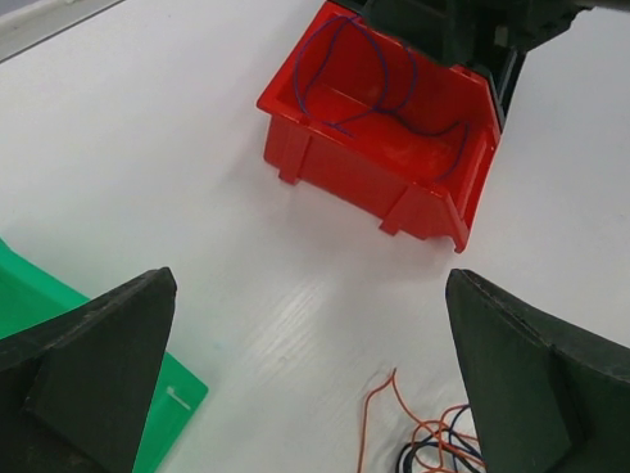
Input: camera to the spot at pixel <329, 67> distance pls
I need it in mm. Return JSON.
Output: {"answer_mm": 425}
Input: camera to the spot at pixel <422, 41> distance pls
I need it in mm. Return JSON.
Output: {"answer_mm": 259}
Input: camera to the spot at pixel <501, 300> distance pls
I need it in mm. Return JSON.
Output: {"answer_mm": 112}
Input: camera to the spot at pixel <98, 409> distance pls
I need it in mm. Return JSON.
Output: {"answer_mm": 103}
Input: camera to the spot at pixel <330, 149> distance pls
I need it in mm. Return JSON.
Output: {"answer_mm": 349}
